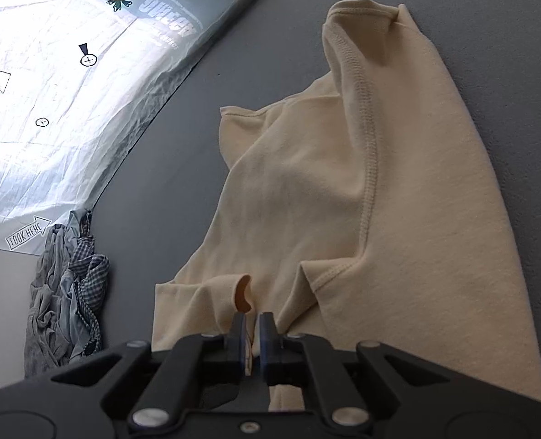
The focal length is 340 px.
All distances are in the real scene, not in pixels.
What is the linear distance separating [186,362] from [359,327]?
8.7 cm

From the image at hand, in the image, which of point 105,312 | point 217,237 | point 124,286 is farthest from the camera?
point 105,312

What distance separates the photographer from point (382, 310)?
13.5 centimetres

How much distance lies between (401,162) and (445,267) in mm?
59

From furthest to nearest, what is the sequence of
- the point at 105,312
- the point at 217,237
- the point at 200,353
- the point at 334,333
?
1. the point at 105,312
2. the point at 217,237
3. the point at 334,333
4. the point at 200,353

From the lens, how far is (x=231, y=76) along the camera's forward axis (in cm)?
36.0

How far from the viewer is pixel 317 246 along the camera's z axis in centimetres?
17.7

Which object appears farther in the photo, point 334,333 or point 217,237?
point 217,237

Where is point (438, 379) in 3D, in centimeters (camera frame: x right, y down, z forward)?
(4.1, 3.8, 6.8)

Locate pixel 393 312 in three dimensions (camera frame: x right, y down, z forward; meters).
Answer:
(0.052, 0.038, 0.131)

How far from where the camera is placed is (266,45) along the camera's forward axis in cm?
32.0

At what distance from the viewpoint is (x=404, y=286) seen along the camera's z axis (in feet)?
0.431

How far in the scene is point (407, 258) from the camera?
5.23 inches

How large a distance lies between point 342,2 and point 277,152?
4.24 inches

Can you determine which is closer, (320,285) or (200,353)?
(200,353)

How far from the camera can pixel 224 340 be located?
0.331ft

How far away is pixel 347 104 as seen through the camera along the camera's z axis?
0.178 meters

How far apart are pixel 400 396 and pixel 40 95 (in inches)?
25.00

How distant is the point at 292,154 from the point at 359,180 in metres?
0.049

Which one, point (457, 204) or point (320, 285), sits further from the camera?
point (320, 285)

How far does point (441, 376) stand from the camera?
0.068 metres

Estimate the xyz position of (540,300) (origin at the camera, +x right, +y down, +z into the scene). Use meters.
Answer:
(0.115, 0.032, 0.107)

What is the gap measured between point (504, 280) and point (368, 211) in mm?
70
